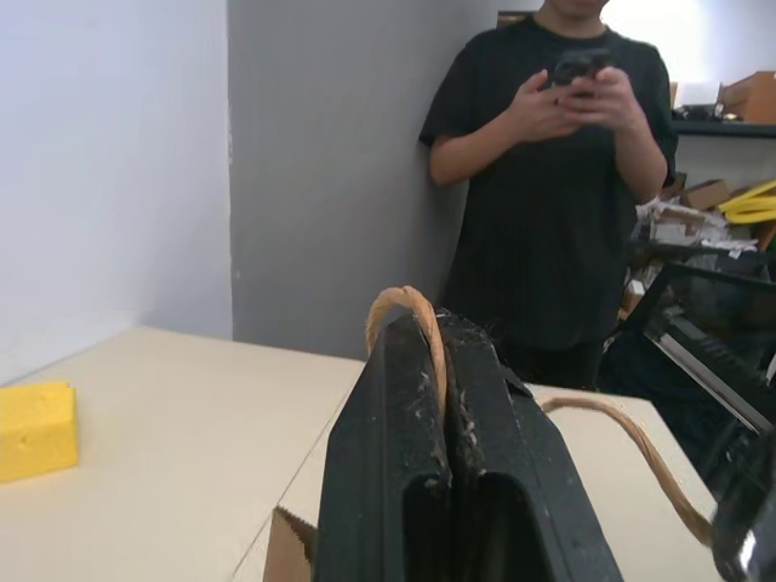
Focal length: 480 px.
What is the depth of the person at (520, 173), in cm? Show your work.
True span ≈ 43.2 cm
Edges: (420, 136), (634, 215)
Apparent span = √((634 - 420)² + (215 - 136)²) = 228 px
Depth = focal length · true span / apparent span = 480 · 43.2 / 228 = 90.9 cm
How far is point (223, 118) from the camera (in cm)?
86.4
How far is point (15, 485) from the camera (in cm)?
40.9
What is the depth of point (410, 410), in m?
0.064
